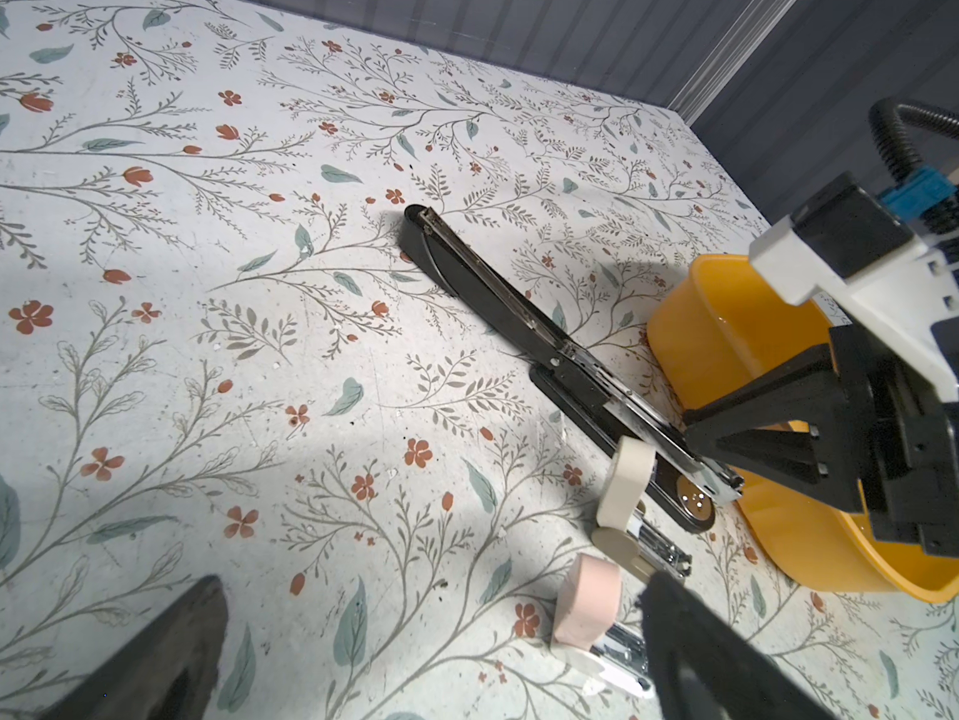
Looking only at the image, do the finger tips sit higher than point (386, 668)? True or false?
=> True.
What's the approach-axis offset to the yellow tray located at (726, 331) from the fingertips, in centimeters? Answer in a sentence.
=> The gripper's remaining advance to be level with the yellow tray located at (726, 331) is 21.2 centimeters.
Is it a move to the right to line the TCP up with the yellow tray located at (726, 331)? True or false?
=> True.
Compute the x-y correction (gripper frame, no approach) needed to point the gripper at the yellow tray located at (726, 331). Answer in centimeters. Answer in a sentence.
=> To line the gripper up with the yellow tray located at (726, 331) in its own frame, it should move 21.2 centimeters to the right and 3.2 centimeters down.
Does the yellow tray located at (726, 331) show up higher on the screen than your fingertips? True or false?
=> True.
